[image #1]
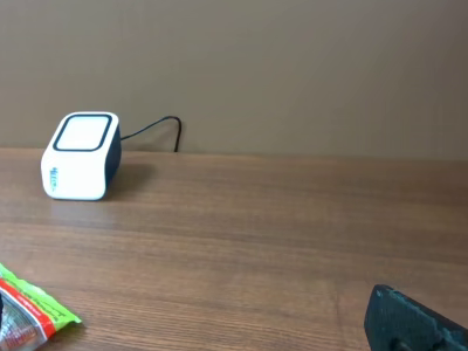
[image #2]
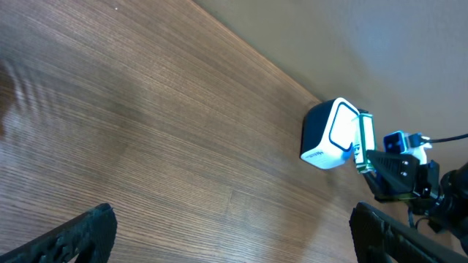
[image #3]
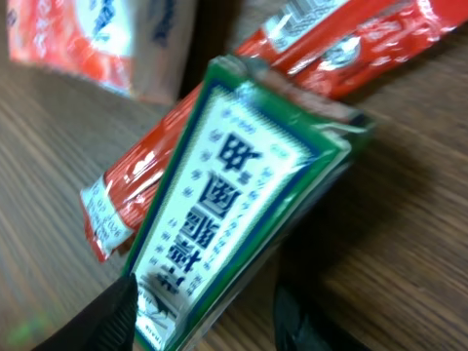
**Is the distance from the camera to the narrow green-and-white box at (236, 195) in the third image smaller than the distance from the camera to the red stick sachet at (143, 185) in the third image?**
yes

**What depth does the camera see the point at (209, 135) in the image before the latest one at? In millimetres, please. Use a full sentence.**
The depth of the point at (209, 135) in the image before the latest one is 362 mm.

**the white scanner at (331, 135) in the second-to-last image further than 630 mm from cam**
no

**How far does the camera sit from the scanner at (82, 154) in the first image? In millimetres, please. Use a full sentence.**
The distance between the lens and the scanner at (82, 154) in the first image is 476 mm.

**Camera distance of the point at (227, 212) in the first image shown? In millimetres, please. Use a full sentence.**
The scene depth at the point at (227, 212) in the first image shown is 478 mm.

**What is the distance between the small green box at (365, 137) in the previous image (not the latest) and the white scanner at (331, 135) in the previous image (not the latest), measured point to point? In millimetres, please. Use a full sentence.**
The distance separating the small green box at (365, 137) in the previous image (not the latest) and the white scanner at (331, 135) in the previous image (not the latest) is roughly 56 mm.

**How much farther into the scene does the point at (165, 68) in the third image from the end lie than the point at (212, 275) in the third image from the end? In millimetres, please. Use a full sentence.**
Measured from the camera, the point at (165, 68) in the third image from the end sits behind the point at (212, 275) in the third image from the end by 201 mm.

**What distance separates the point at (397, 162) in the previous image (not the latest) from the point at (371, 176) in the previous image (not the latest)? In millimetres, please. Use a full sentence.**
The point at (371, 176) in the previous image (not the latest) lies at a distance from the point at (397, 162) in the previous image (not the latest) of about 48 mm.

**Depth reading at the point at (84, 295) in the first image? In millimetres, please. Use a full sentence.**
The image puts the point at (84, 295) in the first image at a depth of 342 mm.

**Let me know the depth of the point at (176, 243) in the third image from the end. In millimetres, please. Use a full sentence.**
The distance from the camera to the point at (176, 243) in the third image from the end is 419 mm.

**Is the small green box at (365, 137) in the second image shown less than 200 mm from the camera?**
no

